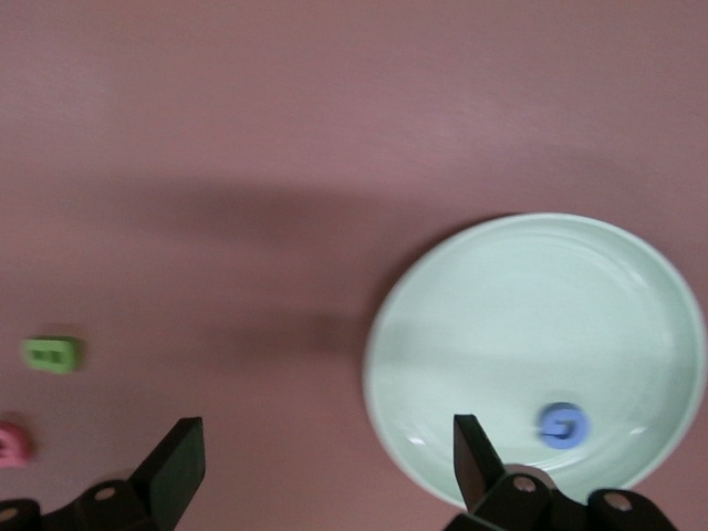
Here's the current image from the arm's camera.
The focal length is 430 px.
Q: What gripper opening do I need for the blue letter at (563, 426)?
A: 3.4 centimetres.
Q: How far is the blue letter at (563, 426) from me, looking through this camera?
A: 27.5 centimetres.
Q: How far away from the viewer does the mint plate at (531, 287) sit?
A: 26.4 centimetres.
